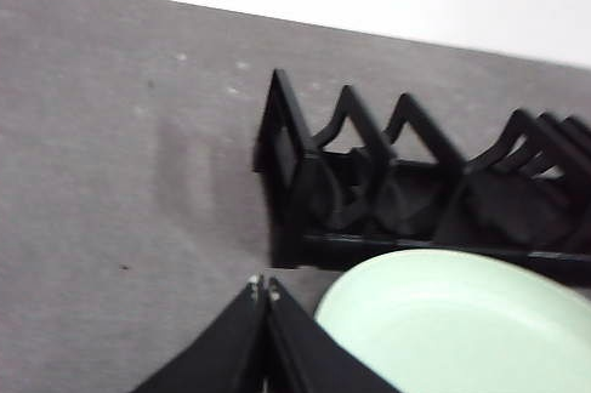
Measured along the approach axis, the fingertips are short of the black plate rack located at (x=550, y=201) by 25 cm.
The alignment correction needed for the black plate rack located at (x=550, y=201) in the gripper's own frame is 20 cm to the right and 8 cm down.
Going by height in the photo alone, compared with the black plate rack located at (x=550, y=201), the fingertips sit lower.
